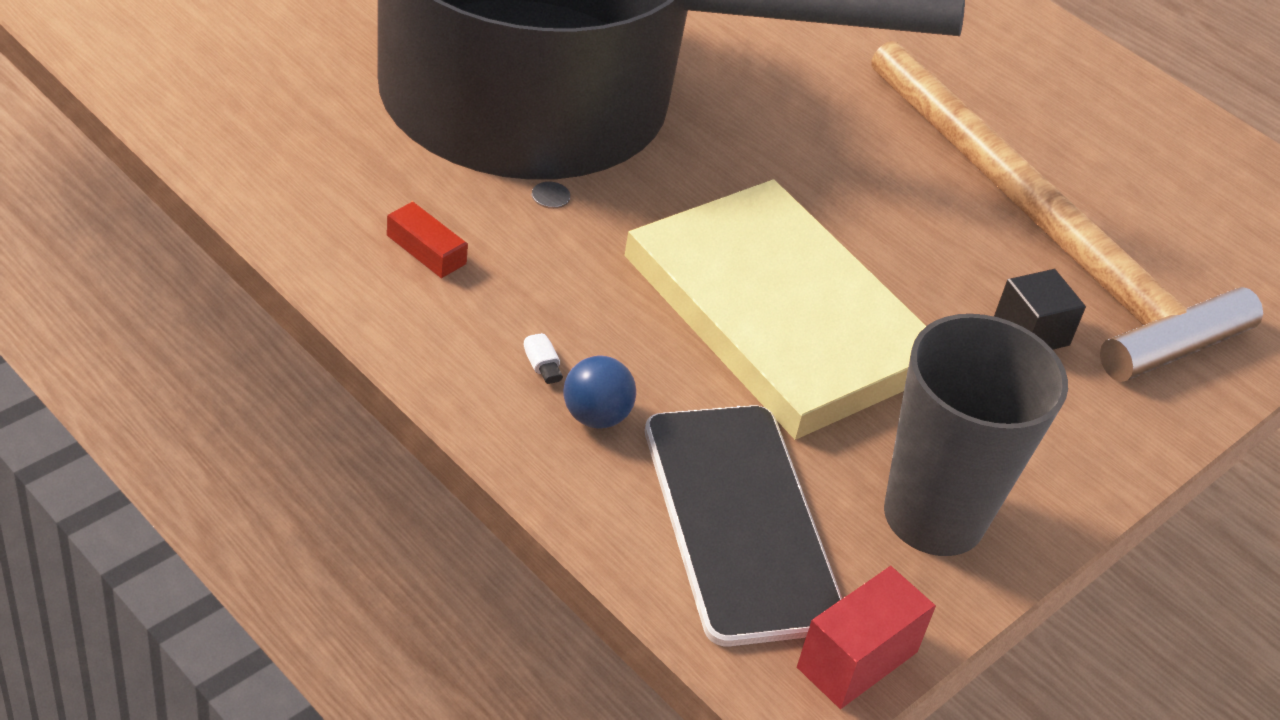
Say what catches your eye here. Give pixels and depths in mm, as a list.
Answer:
- cup [959, 450]: 888 mm
- block [1042, 306]: 1057 mm

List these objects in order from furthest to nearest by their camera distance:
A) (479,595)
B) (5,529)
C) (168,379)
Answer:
(168,379) > (479,595) > (5,529)

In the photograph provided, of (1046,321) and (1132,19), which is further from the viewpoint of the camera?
(1132,19)

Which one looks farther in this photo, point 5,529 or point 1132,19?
point 1132,19

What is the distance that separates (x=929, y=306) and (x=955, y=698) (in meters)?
0.968

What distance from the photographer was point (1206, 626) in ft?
6.817

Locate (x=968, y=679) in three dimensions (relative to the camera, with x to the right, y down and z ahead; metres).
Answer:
(0.170, 0.165, 0.930)

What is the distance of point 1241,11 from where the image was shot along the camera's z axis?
3.034 m

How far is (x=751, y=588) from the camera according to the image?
91.5 cm

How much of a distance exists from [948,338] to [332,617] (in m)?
1.156

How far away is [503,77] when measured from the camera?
3.531 ft

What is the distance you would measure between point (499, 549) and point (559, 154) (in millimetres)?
973

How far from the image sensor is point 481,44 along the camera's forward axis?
1.063 meters

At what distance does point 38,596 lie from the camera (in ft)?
1.793

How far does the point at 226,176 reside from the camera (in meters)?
1.099

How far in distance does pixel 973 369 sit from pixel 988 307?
168 millimetres

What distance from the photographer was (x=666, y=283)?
1062 millimetres

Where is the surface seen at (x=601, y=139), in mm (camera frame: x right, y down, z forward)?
(-24, -138, 1127)
